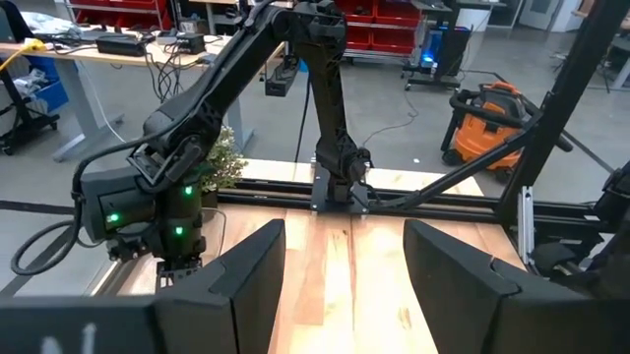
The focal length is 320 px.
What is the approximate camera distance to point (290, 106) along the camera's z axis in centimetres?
327.5

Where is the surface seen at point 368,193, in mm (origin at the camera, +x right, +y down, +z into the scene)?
(118, 31, 741)

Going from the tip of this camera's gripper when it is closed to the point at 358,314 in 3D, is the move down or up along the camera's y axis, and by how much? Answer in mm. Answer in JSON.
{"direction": "down", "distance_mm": 197}

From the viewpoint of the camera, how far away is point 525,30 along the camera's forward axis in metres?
5.06

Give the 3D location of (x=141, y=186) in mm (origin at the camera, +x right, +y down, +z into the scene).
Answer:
(-202, 7, 363)

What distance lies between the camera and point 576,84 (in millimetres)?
506

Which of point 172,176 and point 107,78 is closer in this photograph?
point 172,176

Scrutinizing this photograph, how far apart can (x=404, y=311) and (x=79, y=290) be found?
1587mm

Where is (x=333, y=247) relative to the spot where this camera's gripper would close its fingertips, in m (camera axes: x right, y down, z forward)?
(0.020, 0.113, 0.516)

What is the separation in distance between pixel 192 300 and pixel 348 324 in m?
0.49

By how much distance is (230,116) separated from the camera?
7.807 ft

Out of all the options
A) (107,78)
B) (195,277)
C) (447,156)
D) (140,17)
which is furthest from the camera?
(140,17)

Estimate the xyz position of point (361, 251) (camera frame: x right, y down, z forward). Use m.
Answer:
(0.086, 0.139, 0.619)

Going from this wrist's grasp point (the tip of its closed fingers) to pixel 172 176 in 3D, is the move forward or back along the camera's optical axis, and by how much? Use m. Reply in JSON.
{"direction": "forward", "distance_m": 0.262}

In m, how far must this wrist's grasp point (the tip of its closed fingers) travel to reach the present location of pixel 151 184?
0.33

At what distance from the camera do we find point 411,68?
3953 mm

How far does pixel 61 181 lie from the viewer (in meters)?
2.11

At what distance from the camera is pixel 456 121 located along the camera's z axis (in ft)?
8.22

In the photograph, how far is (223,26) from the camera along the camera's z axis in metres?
4.08

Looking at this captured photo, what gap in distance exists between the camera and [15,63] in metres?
2.29

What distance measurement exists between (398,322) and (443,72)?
3.83 m

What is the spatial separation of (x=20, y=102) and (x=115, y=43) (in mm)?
1187

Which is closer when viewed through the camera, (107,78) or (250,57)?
(250,57)

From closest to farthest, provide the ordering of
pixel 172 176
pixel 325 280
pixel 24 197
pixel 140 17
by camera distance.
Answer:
pixel 172 176, pixel 325 280, pixel 24 197, pixel 140 17

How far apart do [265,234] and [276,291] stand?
0.054 ft

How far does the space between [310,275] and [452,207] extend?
0.37 m
